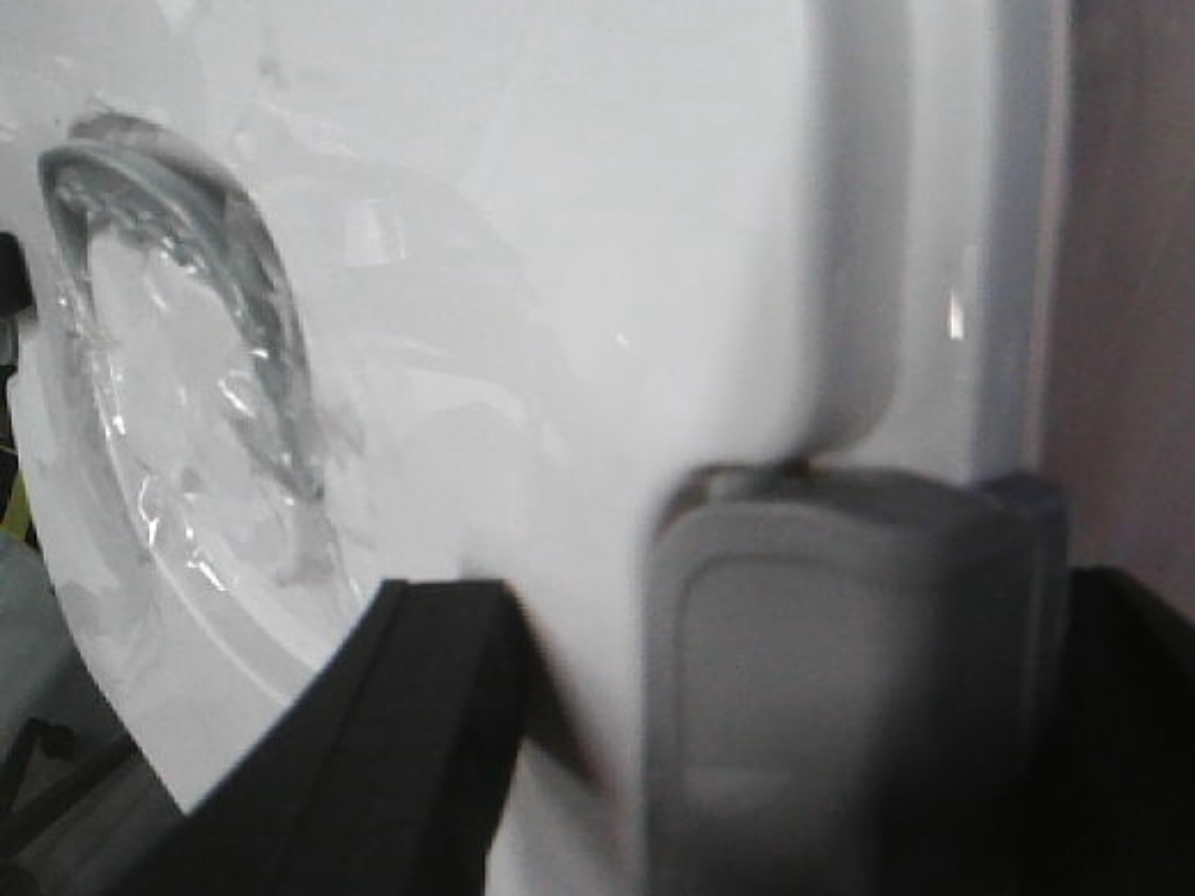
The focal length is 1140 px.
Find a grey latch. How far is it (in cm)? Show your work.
Location: (856, 628)
Endpoints: (649, 699), (1049, 699)
Apparent size = 1049 − 649 = 400 px
Physical size ≈ 3.0 cm
Depth = focal length × physical size ÷ apparent size = 1140 × 3.0 ÷ 400 = 8.6 cm
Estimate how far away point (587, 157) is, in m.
0.09
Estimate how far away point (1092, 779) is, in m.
0.09
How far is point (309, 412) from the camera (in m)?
0.14
